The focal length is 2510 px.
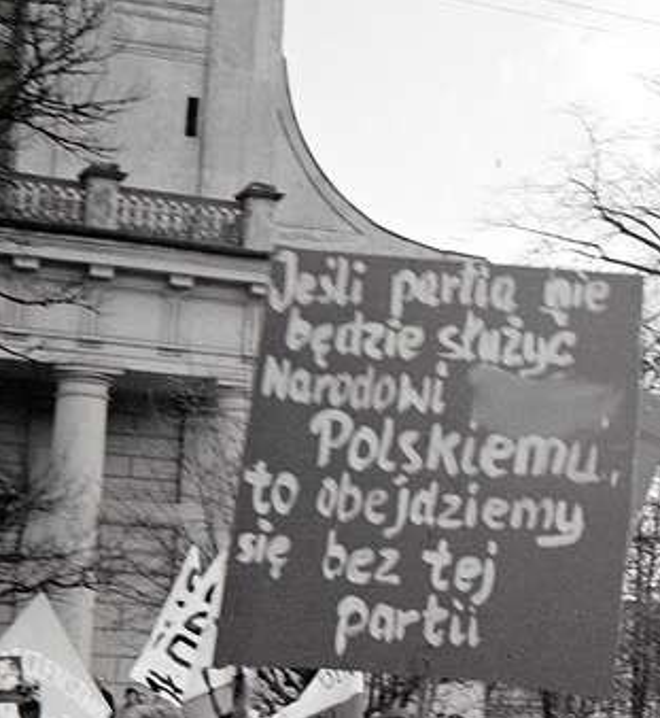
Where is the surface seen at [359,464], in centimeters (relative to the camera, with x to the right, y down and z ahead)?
(9, 34, 802)

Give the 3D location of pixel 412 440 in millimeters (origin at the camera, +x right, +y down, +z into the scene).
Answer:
(263, 260, 7982)

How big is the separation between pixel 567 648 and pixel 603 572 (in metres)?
0.27

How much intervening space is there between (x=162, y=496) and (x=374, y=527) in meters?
34.0

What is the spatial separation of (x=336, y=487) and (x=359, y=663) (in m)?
0.62

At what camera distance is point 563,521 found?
7725mm

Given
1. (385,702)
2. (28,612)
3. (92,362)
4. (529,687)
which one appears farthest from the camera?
(92,362)

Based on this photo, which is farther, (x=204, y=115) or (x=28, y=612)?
(x=204, y=115)

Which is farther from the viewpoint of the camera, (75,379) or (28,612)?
(75,379)

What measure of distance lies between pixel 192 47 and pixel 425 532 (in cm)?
3647

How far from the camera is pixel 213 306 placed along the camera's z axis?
131 ft

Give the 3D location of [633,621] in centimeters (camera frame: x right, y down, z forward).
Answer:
(337, 292, 2782)

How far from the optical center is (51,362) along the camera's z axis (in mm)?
39410

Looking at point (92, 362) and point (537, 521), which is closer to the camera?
point (537, 521)

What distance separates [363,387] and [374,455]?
0.22m

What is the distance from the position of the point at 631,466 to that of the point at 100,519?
3234 cm

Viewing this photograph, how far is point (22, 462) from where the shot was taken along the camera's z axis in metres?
42.0

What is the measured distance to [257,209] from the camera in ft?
133

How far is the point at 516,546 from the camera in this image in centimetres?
775

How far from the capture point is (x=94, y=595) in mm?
39276

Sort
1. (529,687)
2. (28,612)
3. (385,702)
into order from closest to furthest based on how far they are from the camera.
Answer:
1. (529,687)
2. (28,612)
3. (385,702)

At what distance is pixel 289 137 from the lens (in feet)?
144

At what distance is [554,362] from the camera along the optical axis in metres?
7.95
